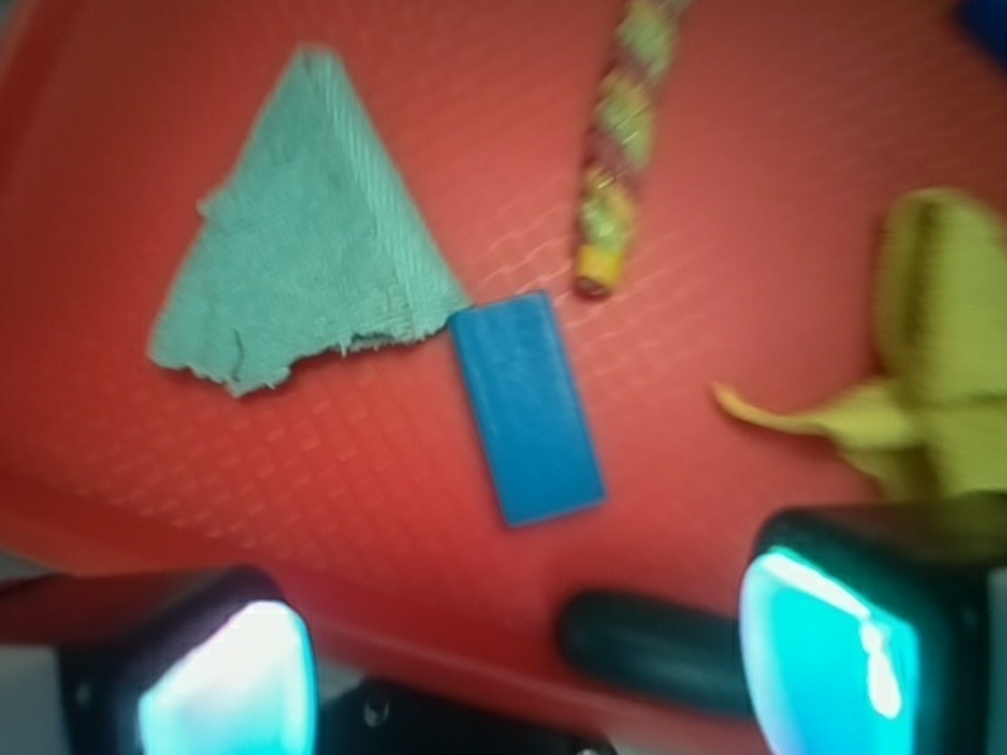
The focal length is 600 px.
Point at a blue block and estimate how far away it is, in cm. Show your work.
Location: (518, 381)
Endpoints: (498, 305), (558, 515)
Span in pixels = √((558 - 498)² + (515 - 305)²) = 218 px
True span ≈ 6.0 cm
Depth = focal length × true span / span in pixels = 600 × 6.0 / 218 = 16.5 cm
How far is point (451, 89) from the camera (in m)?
0.189
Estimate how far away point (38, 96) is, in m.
0.187
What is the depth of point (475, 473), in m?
0.177
